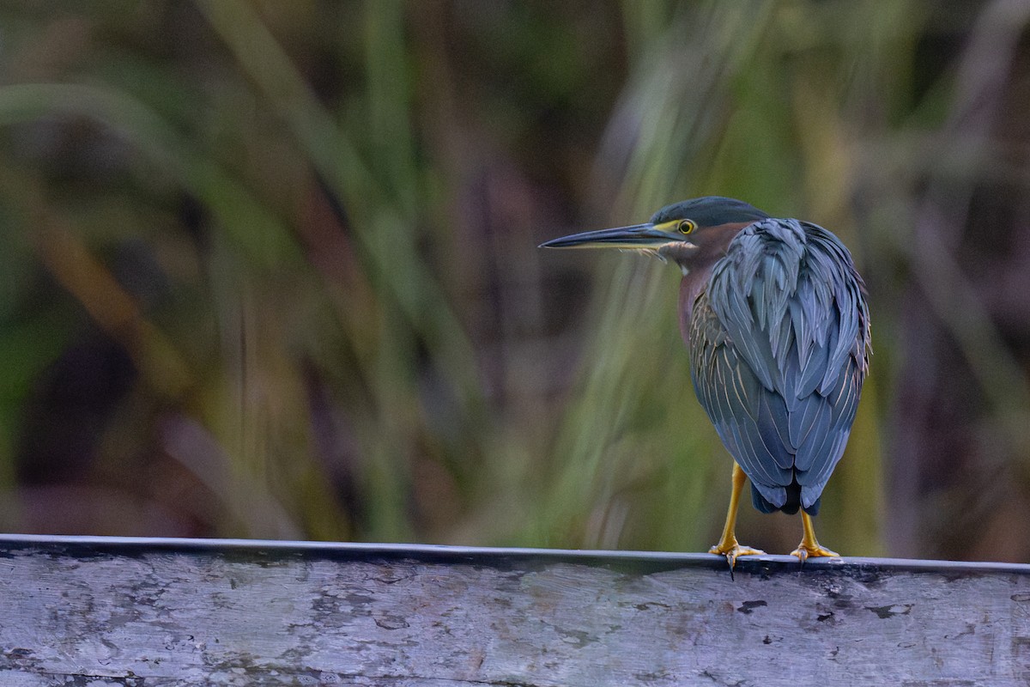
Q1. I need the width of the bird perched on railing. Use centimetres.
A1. 11.3 centimetres.

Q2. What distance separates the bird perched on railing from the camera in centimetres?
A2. 102.7 centimetres.

